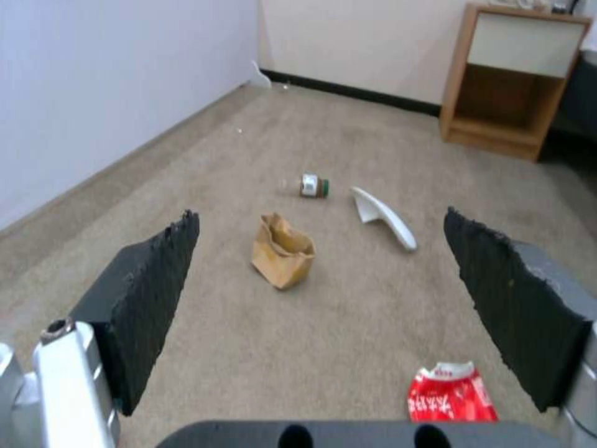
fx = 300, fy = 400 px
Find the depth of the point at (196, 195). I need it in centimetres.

96.5 centimetres

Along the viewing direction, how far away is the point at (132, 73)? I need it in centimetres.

103.4 centimetres

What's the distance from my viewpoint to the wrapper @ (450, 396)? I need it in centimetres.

53.2 centimetres

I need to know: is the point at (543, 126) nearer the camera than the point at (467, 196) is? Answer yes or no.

no

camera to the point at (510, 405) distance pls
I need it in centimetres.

56.0 centimetres

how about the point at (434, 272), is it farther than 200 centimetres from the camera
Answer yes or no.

no

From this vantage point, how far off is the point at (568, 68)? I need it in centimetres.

120.4 centimetres

